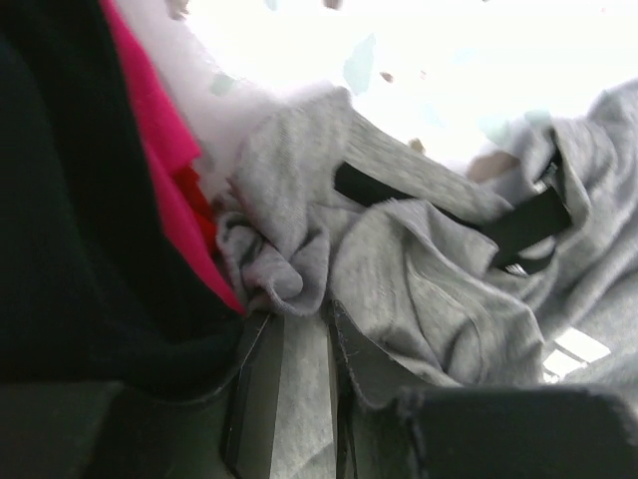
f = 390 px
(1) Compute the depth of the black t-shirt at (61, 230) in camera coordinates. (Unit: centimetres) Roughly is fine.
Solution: Roughly 11 cm.
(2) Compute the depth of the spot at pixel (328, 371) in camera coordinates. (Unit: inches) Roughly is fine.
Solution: Roughly 6 in.
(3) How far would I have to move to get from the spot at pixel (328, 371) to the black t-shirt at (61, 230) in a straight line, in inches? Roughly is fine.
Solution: Roughly 4 in.
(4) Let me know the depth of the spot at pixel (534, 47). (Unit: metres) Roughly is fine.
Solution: Roughly 0.15 m.
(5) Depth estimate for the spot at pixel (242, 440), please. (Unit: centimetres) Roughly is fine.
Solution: Roughly 8 cm.
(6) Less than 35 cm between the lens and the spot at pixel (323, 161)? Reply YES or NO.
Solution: YES.
